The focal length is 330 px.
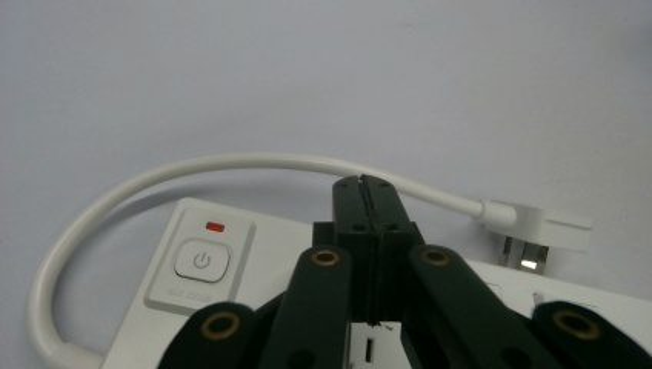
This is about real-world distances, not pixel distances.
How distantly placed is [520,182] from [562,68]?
5.51 inches

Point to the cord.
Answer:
[154,176]

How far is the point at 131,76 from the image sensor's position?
194 millimetres

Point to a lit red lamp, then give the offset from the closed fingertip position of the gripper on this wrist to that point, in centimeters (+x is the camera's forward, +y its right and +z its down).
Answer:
[214, 226], offset (1.4, -5.2, 0.9)

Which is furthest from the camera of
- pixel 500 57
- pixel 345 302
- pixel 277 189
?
pixel 500 57

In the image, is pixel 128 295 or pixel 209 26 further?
pixel 209 26

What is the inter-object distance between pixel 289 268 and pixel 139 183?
0.251 feet

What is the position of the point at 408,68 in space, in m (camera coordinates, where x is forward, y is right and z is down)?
(0.239, 0.059, -0.084)

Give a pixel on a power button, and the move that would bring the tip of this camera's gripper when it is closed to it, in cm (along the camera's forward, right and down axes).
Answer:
[202, 260], offset (0.6, -5.4, 2.0)

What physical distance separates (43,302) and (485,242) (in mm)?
197

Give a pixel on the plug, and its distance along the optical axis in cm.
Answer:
(551, 231), 14.5 cm

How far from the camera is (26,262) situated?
135 millimetres

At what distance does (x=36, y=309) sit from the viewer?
0.397 feet

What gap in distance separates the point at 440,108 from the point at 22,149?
23.4 cm

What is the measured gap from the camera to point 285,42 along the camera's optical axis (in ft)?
0.760

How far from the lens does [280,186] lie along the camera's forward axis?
0.173 metres

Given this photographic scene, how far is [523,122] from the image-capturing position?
0.753 ft

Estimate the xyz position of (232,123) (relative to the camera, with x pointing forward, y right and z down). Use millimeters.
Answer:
(188, -53, -35)

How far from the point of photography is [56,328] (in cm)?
12.5

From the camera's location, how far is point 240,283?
12.0 centimetres

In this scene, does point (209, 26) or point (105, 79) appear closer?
point (105, 79)

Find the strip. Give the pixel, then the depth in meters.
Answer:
(254, 254), 0.126 meters
